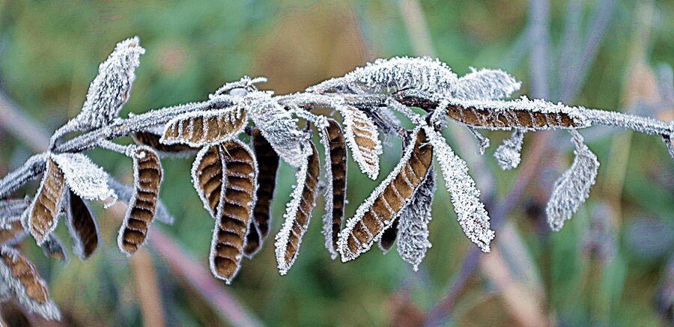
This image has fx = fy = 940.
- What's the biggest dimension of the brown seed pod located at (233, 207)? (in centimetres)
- Approximately 4.8 cm.
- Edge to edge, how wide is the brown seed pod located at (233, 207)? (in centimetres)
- 1.2 cm
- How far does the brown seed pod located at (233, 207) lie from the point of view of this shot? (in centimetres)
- It's 32.1 cm away.
